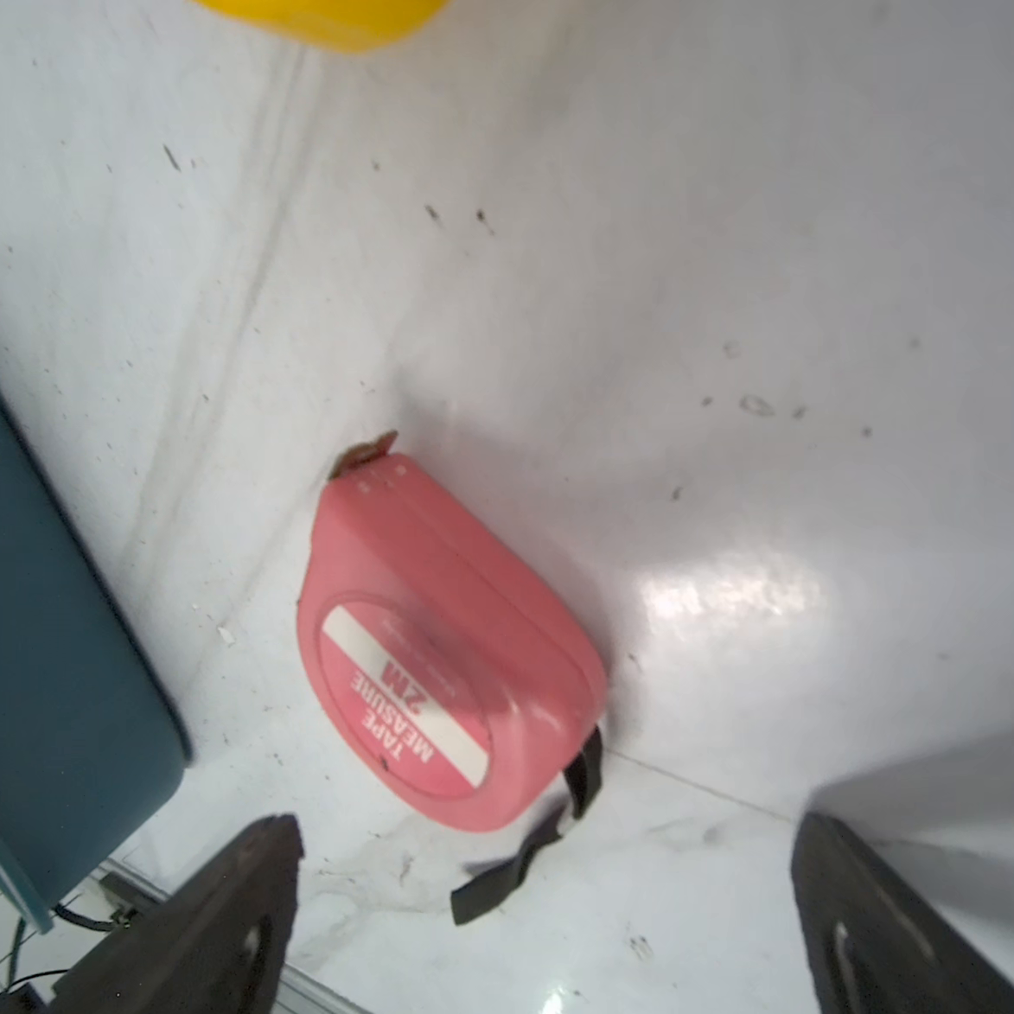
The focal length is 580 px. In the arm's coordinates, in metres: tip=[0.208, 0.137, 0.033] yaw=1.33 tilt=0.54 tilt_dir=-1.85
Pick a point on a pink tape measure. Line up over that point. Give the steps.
Pink tape measure: at (450, 660)
Going straight down, the gripper lands at: (590, 783)
Gap right in the image ≈ -0.021 m
Gap up in the image ≈ 0.026 m
Image right, in the arm's axes = (cos(yaw), sin(yaw)) = (cos(1.33), sin(1.33)) = (0.238, 0.971)
Image up, in the arm's axes = (-sin(yaw), cos(yaw)) = (-0.971, 0.238)
Move = gap right × image right + gap up × image up = -0.021 × (0.238, 0.971) + 0.026 × (-0.971, 0.238) = (-0.030, -0.014) m
Goal = tip + move = (0.208, 0.137) + (-0.030, -0.014) = (0.178, 0.123) m
Distance to move = √((-0.030)² + (-0.014)²) = 0.033 m
Lined up before the move (within 0.02 m)? 0.033 ≥ 0.02, so no
